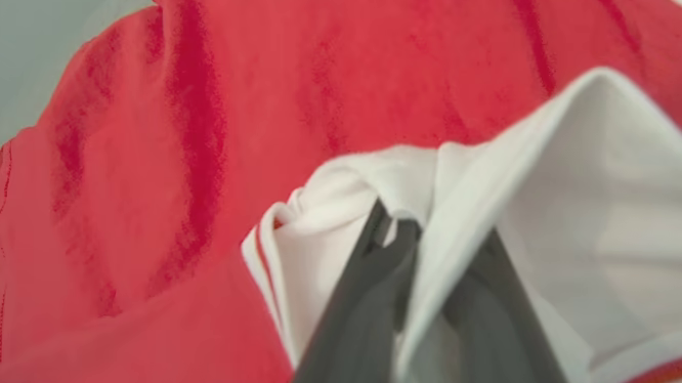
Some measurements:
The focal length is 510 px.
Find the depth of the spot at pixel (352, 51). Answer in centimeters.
16.5 cm from the camera.
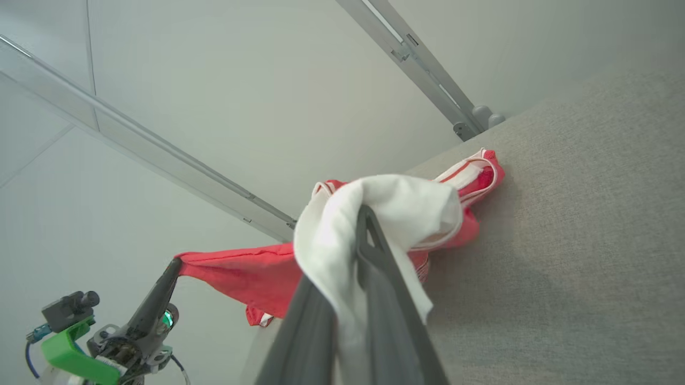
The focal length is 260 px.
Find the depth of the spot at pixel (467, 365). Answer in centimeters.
24.3 cm from the camera.
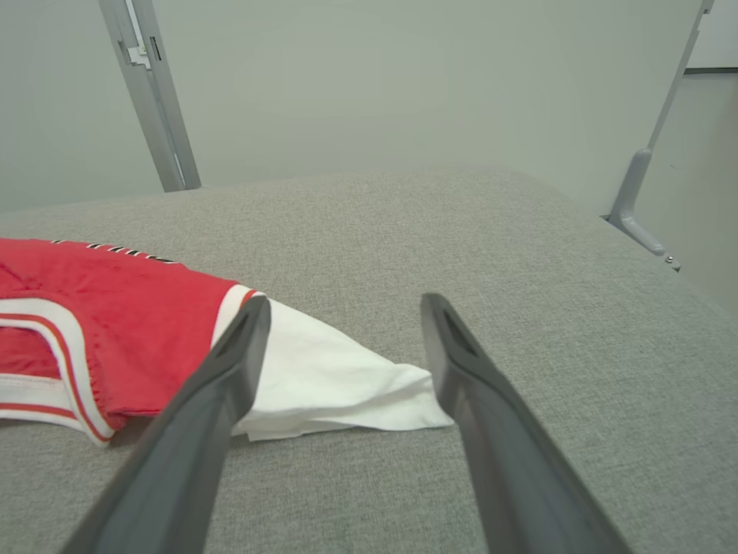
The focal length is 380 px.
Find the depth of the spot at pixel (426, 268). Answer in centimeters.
28.7 cm from the camera.
